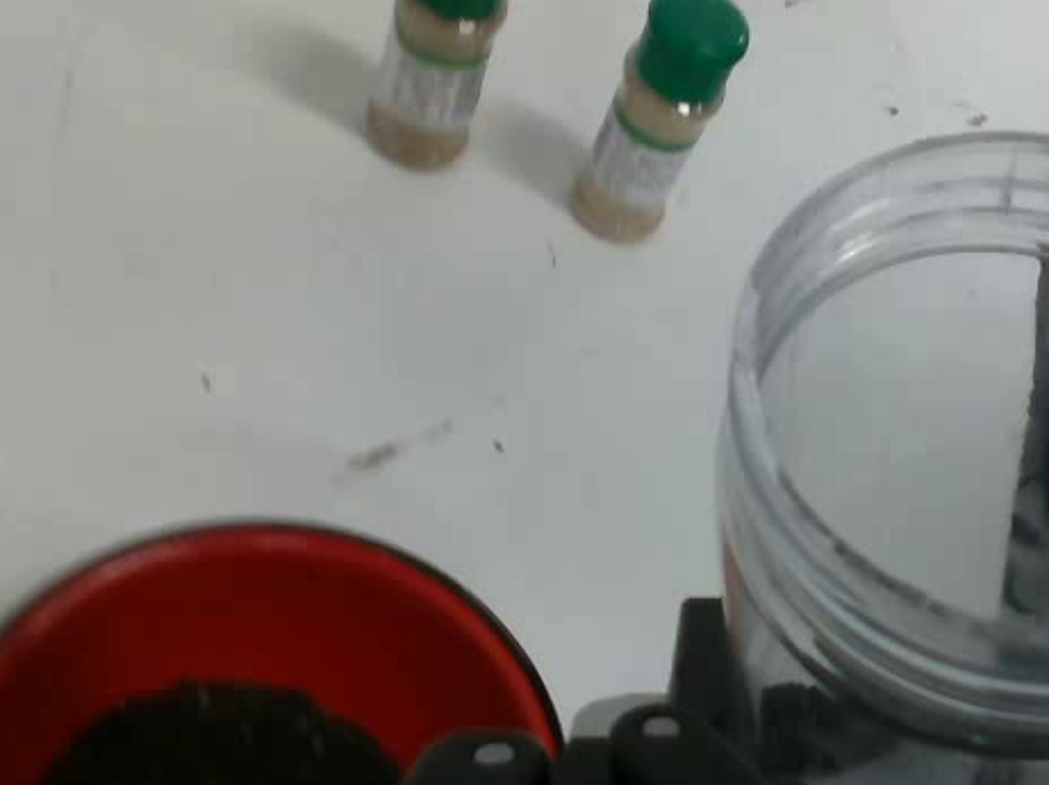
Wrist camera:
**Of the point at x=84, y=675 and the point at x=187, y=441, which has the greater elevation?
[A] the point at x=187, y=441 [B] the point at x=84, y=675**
B

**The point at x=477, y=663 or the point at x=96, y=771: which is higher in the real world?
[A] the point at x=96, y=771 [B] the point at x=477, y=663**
B

